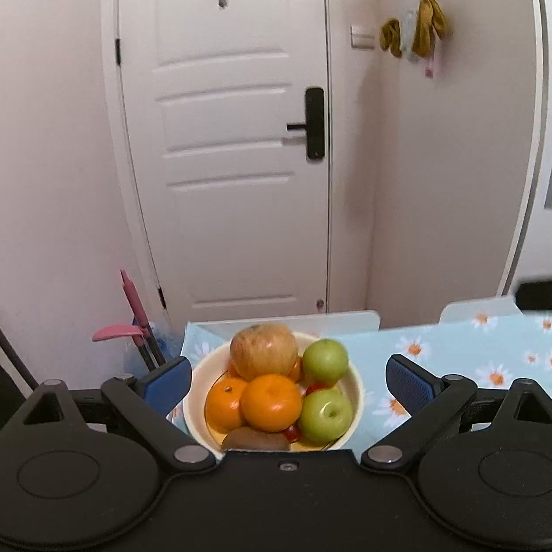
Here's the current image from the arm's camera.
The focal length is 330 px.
Jaw opening for the orange at x=272, y=402, in centimetres? Format: JSON
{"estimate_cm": 5.7}
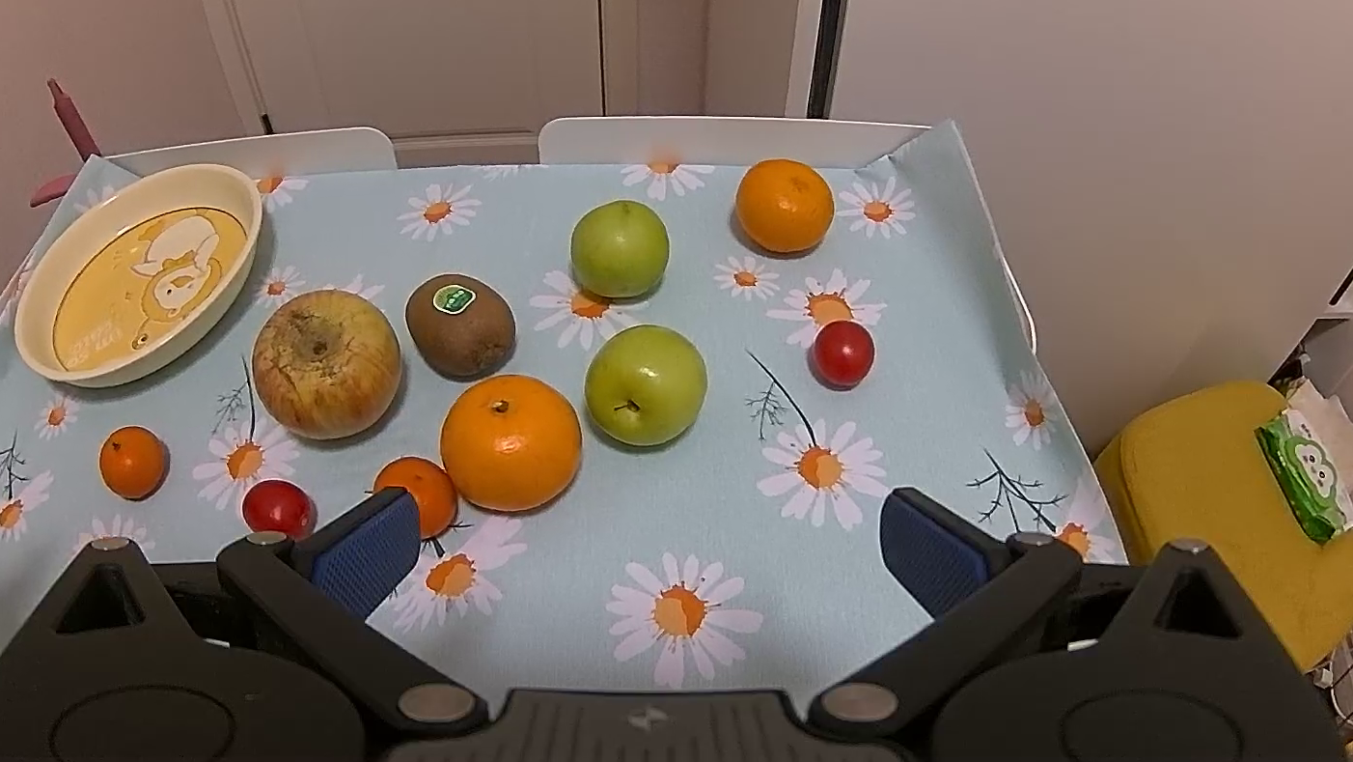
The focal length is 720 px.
Jaw opening for the tomato at x=841, y=351, in centimetres? Format: JSON
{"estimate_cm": 3.2}
